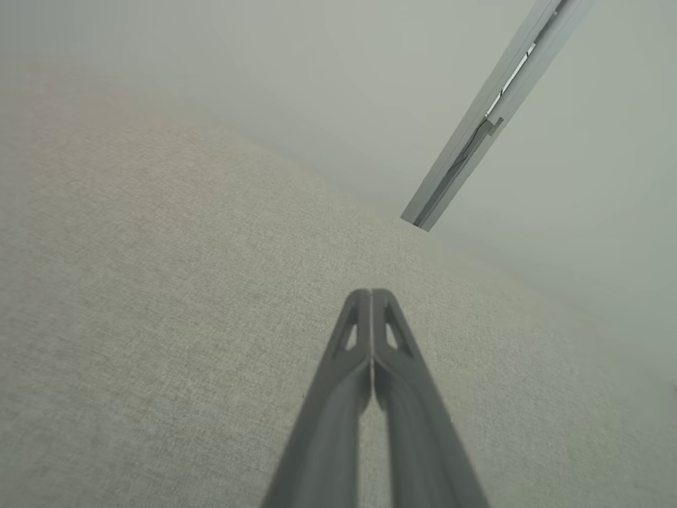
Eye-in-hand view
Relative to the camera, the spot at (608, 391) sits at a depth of 325 mm.
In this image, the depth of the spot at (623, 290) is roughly 722 mm.
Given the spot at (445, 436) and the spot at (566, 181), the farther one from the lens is the spot at (566, 181).
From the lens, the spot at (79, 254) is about 204 mm away.
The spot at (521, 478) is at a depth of 209 mm.
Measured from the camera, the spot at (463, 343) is 280 mm away.
